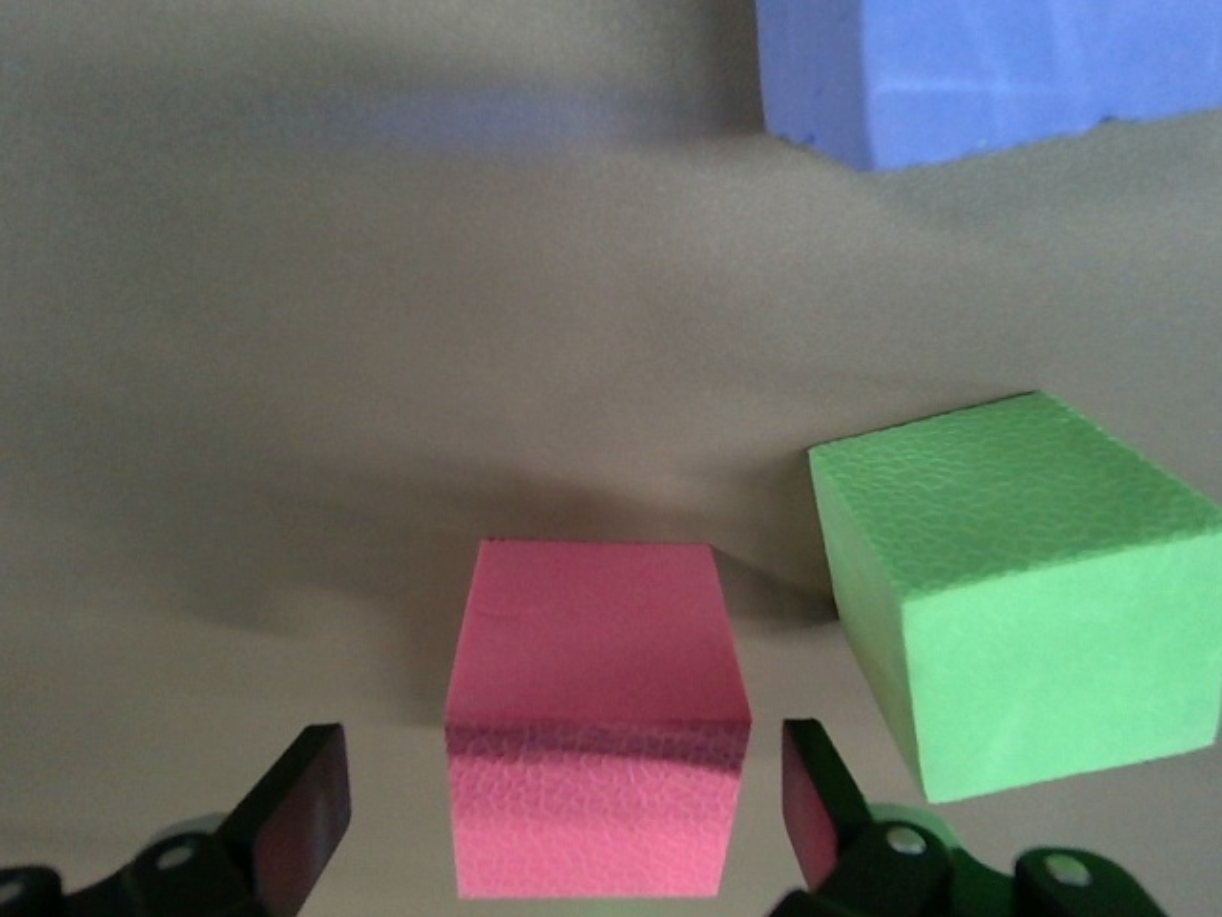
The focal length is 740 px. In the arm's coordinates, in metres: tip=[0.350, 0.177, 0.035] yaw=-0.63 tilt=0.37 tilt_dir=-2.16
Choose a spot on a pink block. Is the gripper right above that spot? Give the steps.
Pink block: pixel (600, 715)
Where the gripper would land: (567, 730)
Error right in the image ≈ 0.007 m
Error up in the image ≈ 0.023 m
Image right, in the arm's axes = (cos(yaw), sin(yaw)) = (cos(-0.63), sin(-0.63)) = (0.808, -0.589)
Image up, in the arm's axes = (-sin(yaw), cos(yaw)) = (0.589, 0.808)
Move = error right · image right + error up · image up = 0.007 · (0.808, -0.589) + 0.023 · (0.589, 0.808) = (0.019, 0.014) m
New position = tip + move = (0.350, 0.177) + (0.019, 0.014) = (0.369, 0.191) m
Distance to move = √(0.019² + 0.014²) = 0.024 m
Lined up (within 0.02 m)? 0.024 ≥ 0.02, so no
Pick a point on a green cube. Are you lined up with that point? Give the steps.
Green cube: pixel (1028, 574)
Where the gripper would land: (567, 730)
Error right in the image ≈ 0.082 m
Error up in the image ≈ 0.052 m
Image right, in the arm's axes = (cos(yaw), sin(yaw)) = (cos(-0.63), sin(-0.63)) = (0.808, -0.589)
Image up, in the arm's axes = (-sin(yaw), cos(yaw)) = (0.589, 0.808)
Move = error right · image right + error up · image up = 0.082 · (0.808, -0.589) + 0.052 · (0.589, 0.808) = (0.097, -0.006) m
New position = tip + move = (0.350, 0.177) + (0.097, -0.006) = (0.447, 0.171) m
Distance to move = √(0.097² + (-0.006)²) = 0.097 m
Lined up (within 0.02 m)? 0.097 ≥ 0.02, so no
